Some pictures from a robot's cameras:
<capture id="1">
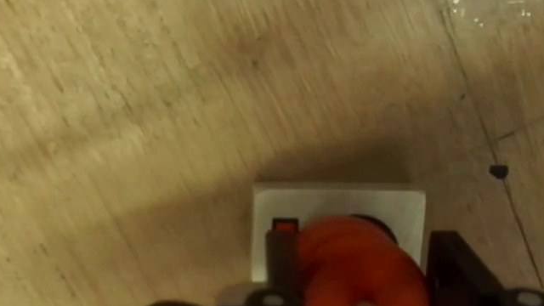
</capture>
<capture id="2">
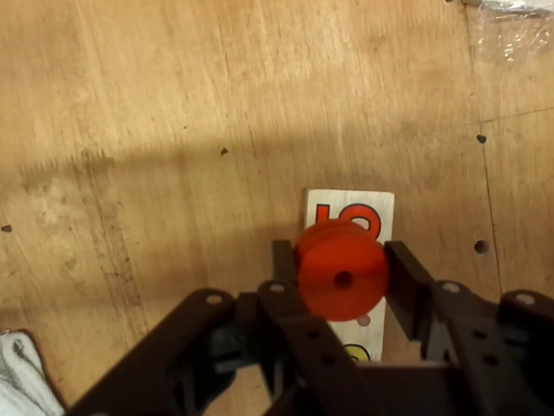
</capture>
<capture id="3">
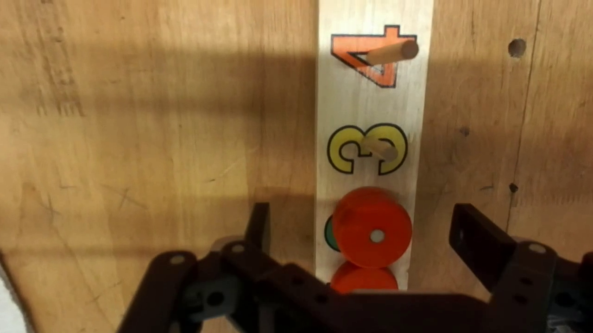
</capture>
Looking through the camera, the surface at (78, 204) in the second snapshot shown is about ten inches away.
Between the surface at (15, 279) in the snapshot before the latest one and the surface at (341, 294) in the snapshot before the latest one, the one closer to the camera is the surface at (341, 294) in the snapshot before the latest one.
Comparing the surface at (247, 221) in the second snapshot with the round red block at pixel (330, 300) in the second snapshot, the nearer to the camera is the round red block at pixel (330, 300) in the second snapshot.
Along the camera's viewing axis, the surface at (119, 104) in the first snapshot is seven inches out.
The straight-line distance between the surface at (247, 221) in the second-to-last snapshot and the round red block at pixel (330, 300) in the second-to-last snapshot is five inches.
